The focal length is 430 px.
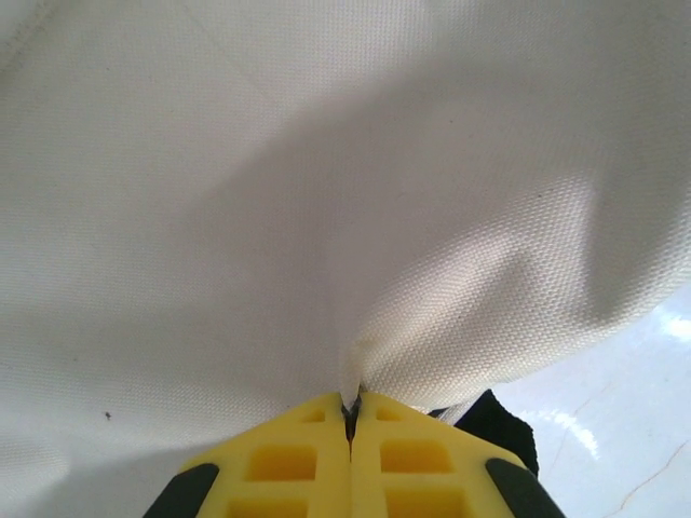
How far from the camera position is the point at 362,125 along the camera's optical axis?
0.126 metres

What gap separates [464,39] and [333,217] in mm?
64

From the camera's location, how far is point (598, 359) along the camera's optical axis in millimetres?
176

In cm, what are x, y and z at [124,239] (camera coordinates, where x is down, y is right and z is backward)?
(-0.5, -6.7, -12.8)

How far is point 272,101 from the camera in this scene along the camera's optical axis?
4.81 inches

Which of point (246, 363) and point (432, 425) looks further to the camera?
point (246, 363)

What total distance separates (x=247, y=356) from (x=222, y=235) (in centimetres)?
3.9

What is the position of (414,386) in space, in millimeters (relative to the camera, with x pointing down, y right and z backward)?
(30, 15, -97)

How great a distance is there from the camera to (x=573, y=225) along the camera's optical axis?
0.099 meters

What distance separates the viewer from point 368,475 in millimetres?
60

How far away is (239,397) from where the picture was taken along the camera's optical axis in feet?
0.436

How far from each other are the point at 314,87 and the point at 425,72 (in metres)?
0.033

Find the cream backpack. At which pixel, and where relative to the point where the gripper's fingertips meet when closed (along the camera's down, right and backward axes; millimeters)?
[324,216], offset (-47, -8, -37)

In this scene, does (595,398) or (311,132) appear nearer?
(311,132)

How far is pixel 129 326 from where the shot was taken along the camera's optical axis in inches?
5.17

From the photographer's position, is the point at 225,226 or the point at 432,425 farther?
the point at 225,226

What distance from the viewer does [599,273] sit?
97 mm

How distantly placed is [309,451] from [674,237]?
0.087m

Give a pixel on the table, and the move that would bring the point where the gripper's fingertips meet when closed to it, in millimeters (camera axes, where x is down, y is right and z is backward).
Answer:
(649,431), offset (46, 139, -101)
